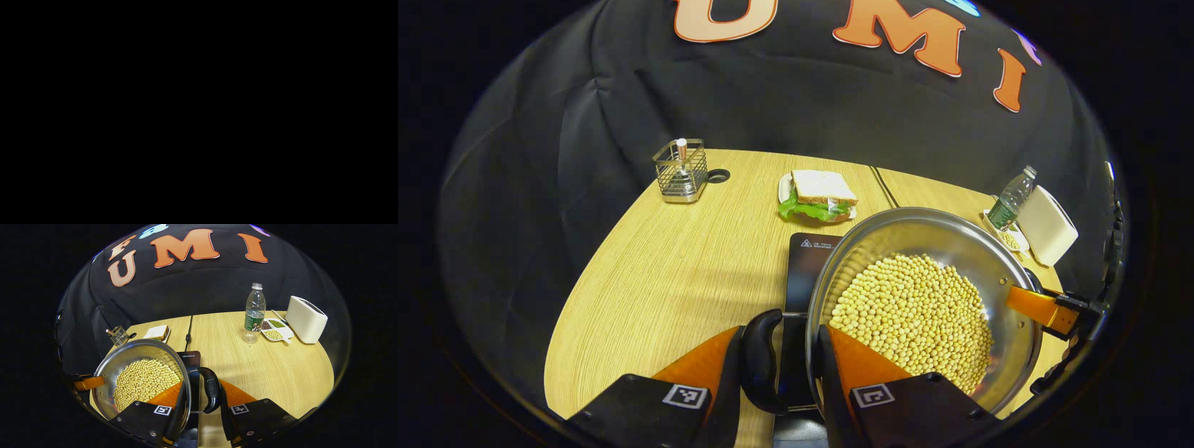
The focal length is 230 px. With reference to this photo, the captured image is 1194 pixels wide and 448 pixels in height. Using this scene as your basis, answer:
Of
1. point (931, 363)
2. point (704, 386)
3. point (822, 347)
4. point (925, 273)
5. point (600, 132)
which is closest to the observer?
point (704, 386)

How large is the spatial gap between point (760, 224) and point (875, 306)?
0.849ft

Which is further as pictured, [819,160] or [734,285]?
[819,160]

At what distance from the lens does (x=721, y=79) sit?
0.44 m

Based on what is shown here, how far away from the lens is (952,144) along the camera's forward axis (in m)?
0.53

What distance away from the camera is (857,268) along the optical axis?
206mm

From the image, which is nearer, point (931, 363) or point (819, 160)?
point (931, 363)

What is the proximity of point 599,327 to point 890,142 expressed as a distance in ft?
2.56

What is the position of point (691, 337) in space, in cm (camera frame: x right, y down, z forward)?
(-12.4, 15.6, 22.6)

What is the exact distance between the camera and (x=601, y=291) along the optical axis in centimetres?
23.6

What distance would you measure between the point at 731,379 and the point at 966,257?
0.28 m

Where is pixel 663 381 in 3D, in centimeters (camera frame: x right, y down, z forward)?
(-5.4, 7.5, 6.2)

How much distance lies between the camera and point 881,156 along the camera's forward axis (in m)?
0.62

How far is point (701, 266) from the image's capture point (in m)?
0.31

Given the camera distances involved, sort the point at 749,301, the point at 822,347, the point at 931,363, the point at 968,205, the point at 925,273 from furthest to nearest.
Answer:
the point at 968,205, the point at 749,301, the point at 925,273, the point at 931,363, the point at 822,347

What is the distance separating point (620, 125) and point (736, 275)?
0.55 metres

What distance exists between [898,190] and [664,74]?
709 millimetres

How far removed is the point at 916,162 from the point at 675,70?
0.74 m

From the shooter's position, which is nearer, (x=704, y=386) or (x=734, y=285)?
(x=704, y=386)

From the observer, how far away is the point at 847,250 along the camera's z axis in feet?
0.57

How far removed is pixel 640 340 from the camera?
0.20 metres

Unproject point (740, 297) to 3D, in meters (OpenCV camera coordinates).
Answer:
(-0.072, 0.110, 0.280)

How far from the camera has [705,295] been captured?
0.898 feet
